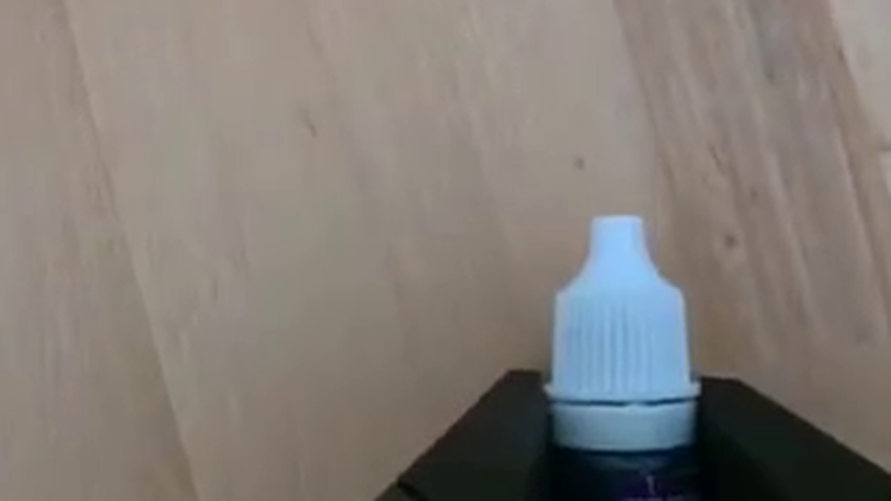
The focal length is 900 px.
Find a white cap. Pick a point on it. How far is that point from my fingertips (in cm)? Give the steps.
Where the fingertips would meet: pixel (612, 406), depth ~ 10.9 cm
White cap: pixel (619, 304), depth ~ 9.4 cm
Forward = object depth - fingertip depth = 9.4 - 10.9 = -1.5 cm
Right of the fingertips ~ -0.1 cm
Down from the fingertips ~ -1.3 cm
Straight-line distance = sqrt(forward**2 + right**2 + down**2) = sqrt((-1.5)**2 + (-0.1)**2 + (-1.3)**2) = 2.0 cm
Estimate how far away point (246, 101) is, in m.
0.111
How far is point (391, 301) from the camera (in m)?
0.110
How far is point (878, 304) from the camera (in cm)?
10.8
